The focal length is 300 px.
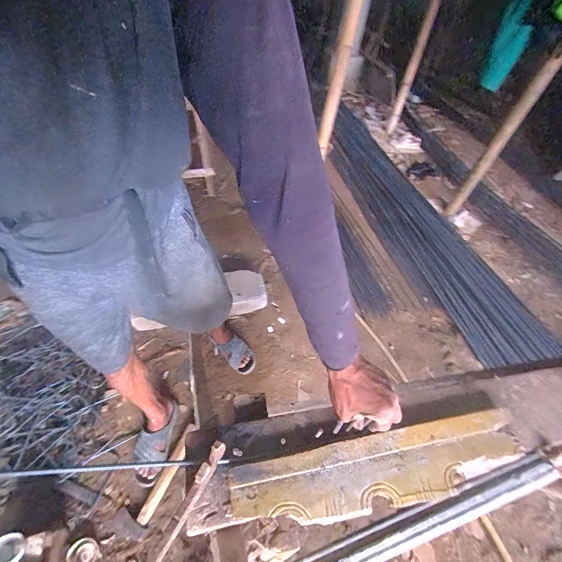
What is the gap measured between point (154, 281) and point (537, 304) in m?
2.673

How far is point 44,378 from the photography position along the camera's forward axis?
125.3cm

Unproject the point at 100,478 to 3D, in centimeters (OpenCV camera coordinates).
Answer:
(-62.0, 67.6, 103.8)

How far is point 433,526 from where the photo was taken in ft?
1.701

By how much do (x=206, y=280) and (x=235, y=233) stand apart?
1254 mm

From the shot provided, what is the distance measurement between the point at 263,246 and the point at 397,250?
3.751 feet

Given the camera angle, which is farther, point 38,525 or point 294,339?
point 294,339

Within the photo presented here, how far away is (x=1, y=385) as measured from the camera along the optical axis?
1.215 metres

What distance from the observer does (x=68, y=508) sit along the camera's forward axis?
0.975 metres

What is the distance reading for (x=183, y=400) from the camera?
1226mm

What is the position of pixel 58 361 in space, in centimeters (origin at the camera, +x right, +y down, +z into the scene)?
(-96.6, 34.9, 131.4)

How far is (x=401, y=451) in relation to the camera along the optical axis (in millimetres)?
437

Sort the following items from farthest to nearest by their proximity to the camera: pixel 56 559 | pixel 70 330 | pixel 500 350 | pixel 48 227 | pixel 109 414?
pixel 500 350 > pixel 109 414 > pixel 56 559 > pixel 70 330 > pixel 48 227

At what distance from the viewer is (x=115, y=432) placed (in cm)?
114.9

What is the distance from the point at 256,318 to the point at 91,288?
103.4 cm

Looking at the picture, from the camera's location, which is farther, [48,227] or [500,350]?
[500,350]

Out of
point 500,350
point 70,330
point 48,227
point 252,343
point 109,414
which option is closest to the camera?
point 48,227

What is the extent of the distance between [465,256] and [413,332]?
0.882 meters

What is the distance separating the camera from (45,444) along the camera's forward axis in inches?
42.69

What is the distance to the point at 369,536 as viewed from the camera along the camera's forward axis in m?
0.550

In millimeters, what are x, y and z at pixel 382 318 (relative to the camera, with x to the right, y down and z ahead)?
(560, 207, 1676)

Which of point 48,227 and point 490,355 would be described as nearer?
point 48,227

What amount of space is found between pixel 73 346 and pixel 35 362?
88.0 centimetres
